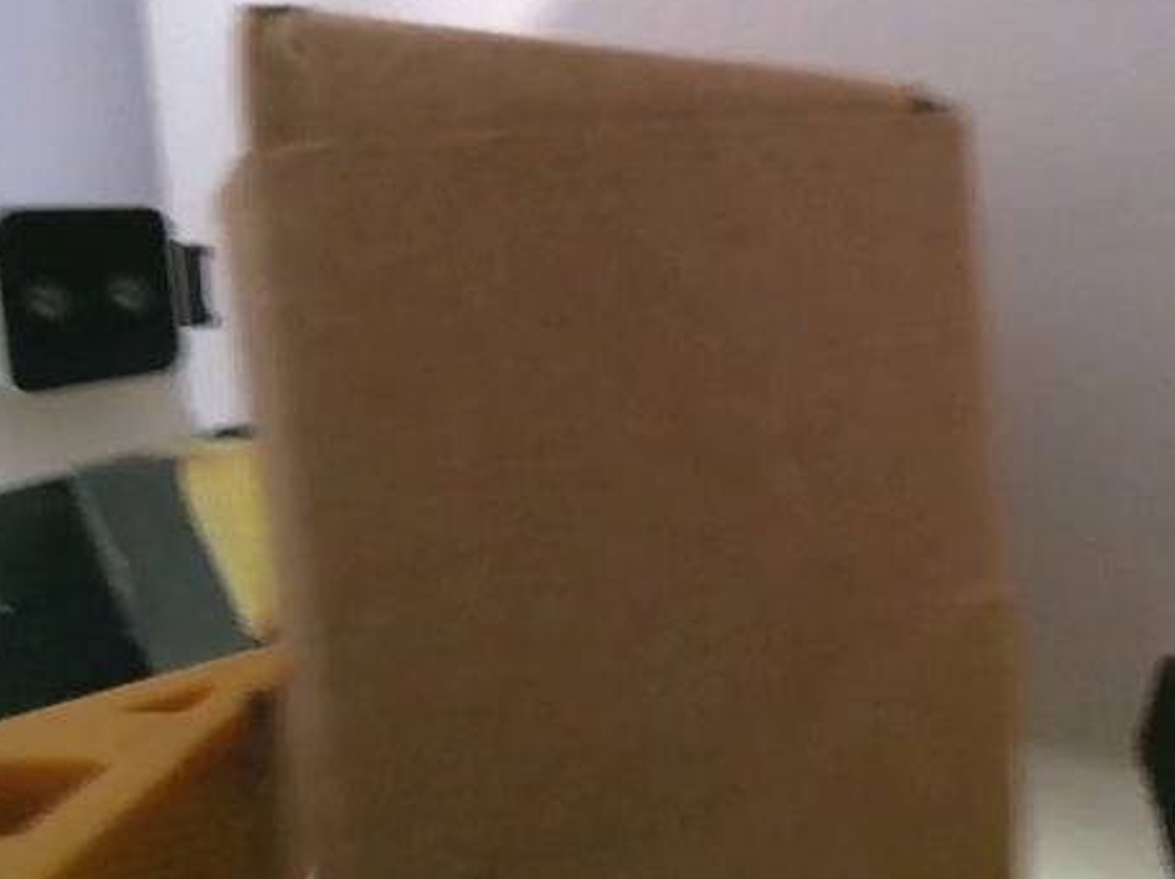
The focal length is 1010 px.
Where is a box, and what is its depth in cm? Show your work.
Pixel: (618, 376)
Endpoints: (266, 478), (993, 478)
Apparent size = 993 − 266 = 727 px
Actual size ≈ 5.0 cm
Distance from the camera = focal length × actual size / apparent size = 1010 × 5.0 / 727 = 6.9 cm
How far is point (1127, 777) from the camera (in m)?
0.118
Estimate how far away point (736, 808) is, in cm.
7.0
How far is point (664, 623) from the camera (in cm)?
6.8
